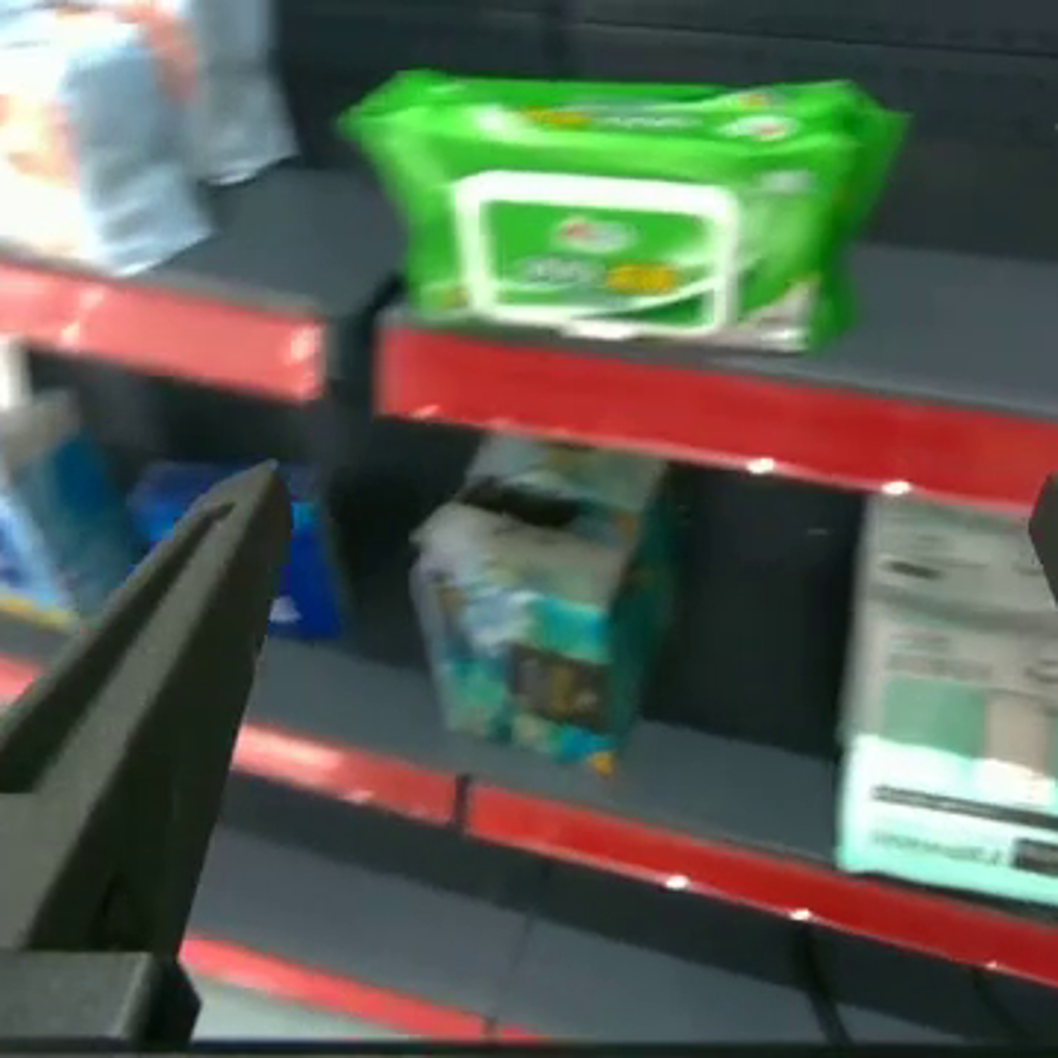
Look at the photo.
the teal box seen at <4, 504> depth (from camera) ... 80.4 cm
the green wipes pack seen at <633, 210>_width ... 10.5 cm
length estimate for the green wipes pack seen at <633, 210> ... 19.6 cm
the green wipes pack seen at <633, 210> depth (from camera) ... 38.8 cm
